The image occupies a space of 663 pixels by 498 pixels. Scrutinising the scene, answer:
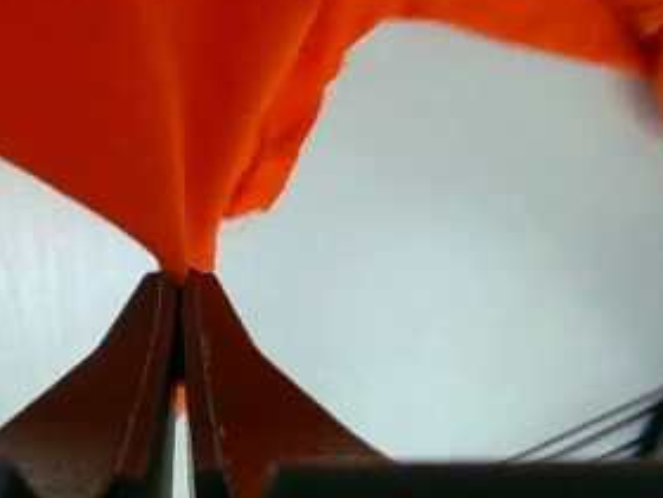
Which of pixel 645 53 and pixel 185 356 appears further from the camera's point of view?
pixel 645 53

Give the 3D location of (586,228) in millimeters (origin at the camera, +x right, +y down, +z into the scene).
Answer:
(113, -9, 448)

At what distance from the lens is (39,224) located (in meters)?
0.273

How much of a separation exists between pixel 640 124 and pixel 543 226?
5.9 cm

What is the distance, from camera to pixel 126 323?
0.113 metres

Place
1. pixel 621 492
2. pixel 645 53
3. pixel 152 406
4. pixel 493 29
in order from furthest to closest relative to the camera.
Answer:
pixel 645 53 > pixel 493 29 > pixel 152 406 > pixel 621 492

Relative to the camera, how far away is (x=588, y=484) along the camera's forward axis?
3.5 centimetres

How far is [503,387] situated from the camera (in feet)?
1.651

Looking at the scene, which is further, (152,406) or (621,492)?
(152,406)

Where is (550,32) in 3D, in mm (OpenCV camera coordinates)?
(76, -77, 342)

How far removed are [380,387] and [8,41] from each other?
27.2 centimetres

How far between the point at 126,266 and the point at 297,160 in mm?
67

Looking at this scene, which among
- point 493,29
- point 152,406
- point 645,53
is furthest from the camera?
point 645,53

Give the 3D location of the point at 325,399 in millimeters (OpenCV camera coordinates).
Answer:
(-6, 67, 419)

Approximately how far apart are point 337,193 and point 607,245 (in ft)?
0.594

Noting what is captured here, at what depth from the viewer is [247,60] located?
25.3cm

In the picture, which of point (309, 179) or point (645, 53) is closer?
point (309, 179)

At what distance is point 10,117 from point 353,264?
0.183m

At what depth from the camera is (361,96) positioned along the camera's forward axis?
12.54 inches

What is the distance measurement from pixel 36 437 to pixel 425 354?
1.209 ft

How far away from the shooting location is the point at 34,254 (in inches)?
10.97

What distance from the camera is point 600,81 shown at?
383mm

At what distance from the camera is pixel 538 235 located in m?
0.431
